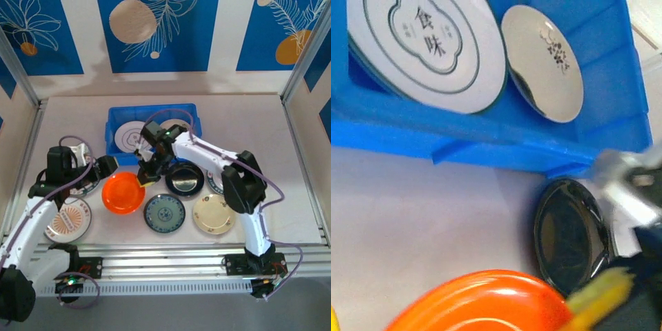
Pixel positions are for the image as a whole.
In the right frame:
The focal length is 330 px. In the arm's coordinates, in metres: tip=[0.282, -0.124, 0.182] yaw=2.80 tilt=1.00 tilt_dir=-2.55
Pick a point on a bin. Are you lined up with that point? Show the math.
Bin: at (478, 143)
Spot straight below the gripper: (408, 312)
Gap right in the image ≈ 0.060 m
Gap up in the image ≈ 0.107 m
Image right, in the arm's axes = (cos(yaw), sin(yaw)) = (cos(2.80), sin(2.80)) = (-0.942, 0.335)
Image up, in the arm's axes = (-sin(yaw), cos(yaw)) = (-0.335, -0.942)
Move = gap right × image right + gap up × image up = 0.060 × (-0.942, 0.335) + 0.107 × (-0.335, -0.942) = (-0.092, -0.081) m
Target = tip + move = (0.282, -0.124) + (-0.092, -0.081) = (0.190, -0.205) m
Length of the move = √((-0.092)² + (-0.081)²) = 0.123 m
Lined up (within 0.02 m)? 0.123 ≥ 0.02, so no
